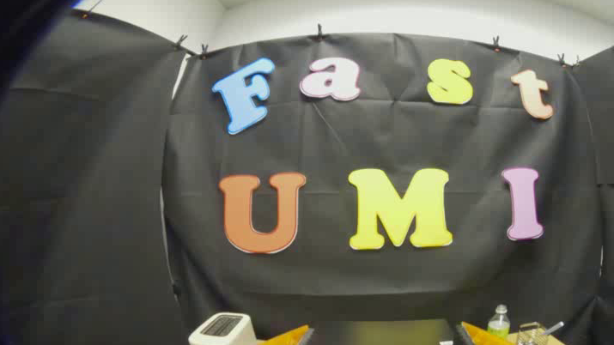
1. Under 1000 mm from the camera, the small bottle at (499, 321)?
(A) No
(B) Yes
(B) Yes
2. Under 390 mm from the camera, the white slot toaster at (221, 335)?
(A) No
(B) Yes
(A) No
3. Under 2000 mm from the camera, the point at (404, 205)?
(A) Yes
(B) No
(A) Yes
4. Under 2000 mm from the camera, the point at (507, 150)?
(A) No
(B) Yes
(B) Yes
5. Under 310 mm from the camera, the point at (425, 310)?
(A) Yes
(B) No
(B) No
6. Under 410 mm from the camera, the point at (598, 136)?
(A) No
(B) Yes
(A) No
